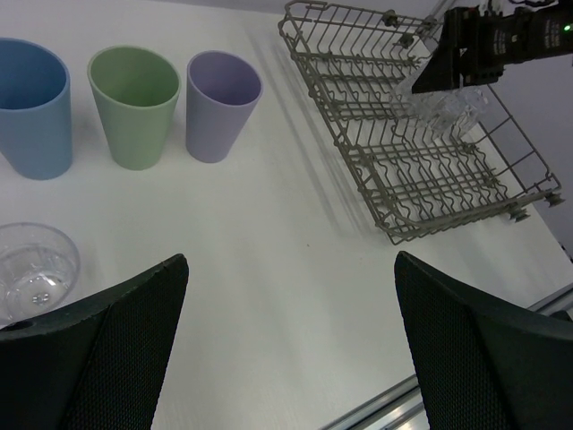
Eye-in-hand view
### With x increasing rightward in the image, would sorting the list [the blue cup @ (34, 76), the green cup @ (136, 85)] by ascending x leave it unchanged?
Yes

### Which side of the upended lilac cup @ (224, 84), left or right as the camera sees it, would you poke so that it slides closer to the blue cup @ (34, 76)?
Right

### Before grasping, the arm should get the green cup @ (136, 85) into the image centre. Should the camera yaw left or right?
Left

